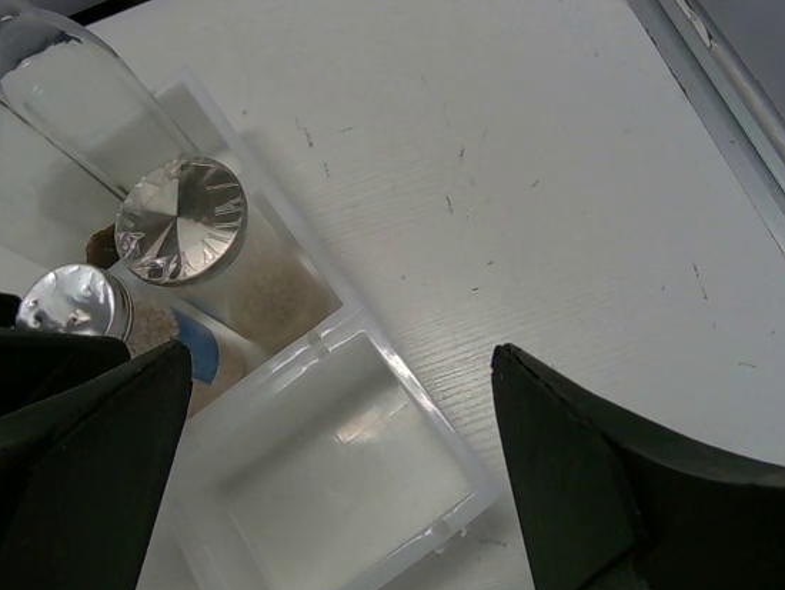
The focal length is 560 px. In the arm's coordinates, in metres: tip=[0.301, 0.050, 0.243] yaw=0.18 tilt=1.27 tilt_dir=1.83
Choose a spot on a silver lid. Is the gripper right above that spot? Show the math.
Silver lid: pixel (181, 222)
Spot straight below the gripper: (438, 449)
Offset right in the picture ≈ -0.101 m
Offset up in the picture ≈ 0.091 m
Picture right, in the arm's axes = (cos(yaw), sin(yaw)) = (cos(0.18), sin(0.18)) = (0.984, 0.179)
Picture up, in the arm's axes = (-sin(yaw), cos(yaw)) = (-0.179, 0.984)
Move = offset right × picture right + offset up × picture up = -0.101 × (0.984, 0.179) + 0.091 × (-0.179, 0.984) = (-0.116, 0.071) m
New position = tip + move = (0.301, 0.050) + (-0.116, 0.071) = (0.185, 0.121) m
Length of the move = √((-0.116)² + 0.071²) = 0.136 m
Lined up (within 0.02 m)? 0.136 ≥ 0.02, so no
